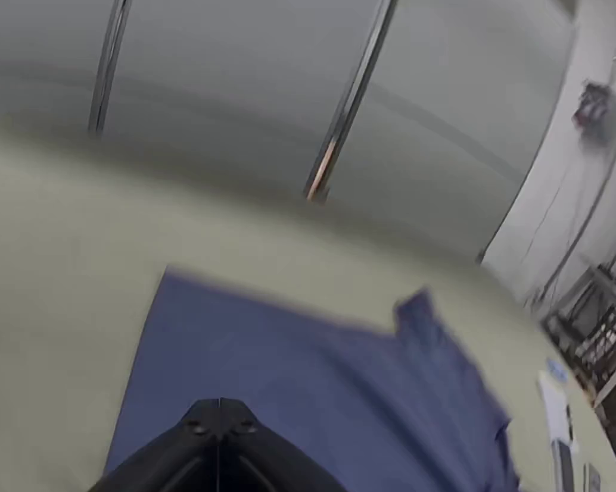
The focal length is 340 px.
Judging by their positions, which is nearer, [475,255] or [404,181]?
[404,181]

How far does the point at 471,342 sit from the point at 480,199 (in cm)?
126.3

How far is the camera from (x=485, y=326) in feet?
2.73

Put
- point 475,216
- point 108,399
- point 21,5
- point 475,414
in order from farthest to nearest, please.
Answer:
point 475,216
point 21,5
point 475,414
point 108,399

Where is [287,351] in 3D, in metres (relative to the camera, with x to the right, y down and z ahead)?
(-0.024, 0.143, 0.448)

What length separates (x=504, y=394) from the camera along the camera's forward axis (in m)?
0.60

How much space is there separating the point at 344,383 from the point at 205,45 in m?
1.28

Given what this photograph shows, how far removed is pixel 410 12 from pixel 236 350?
1510 millimetres

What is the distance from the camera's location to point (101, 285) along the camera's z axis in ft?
1.28

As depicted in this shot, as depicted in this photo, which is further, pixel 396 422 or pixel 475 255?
pixel 475 255

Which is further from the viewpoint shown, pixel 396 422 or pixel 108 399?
pixel 396 422

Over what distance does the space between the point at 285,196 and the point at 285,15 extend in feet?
2.53

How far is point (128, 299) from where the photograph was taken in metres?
0.39

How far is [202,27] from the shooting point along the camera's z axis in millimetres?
1107

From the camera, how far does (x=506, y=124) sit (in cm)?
156.1

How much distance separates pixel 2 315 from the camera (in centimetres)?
26.6

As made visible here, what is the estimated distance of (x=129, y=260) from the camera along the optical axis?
45.8cm

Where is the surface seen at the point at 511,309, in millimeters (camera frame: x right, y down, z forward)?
(731, 209, 1072)

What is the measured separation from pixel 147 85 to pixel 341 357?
126.0 centimetres

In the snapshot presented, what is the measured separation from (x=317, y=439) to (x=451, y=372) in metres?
0.34

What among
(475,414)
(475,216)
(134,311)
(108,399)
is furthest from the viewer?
(475,216)

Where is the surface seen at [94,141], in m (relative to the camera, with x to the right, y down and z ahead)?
(-0.624, -0.328, 0.843)

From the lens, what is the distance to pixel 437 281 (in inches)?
37.26
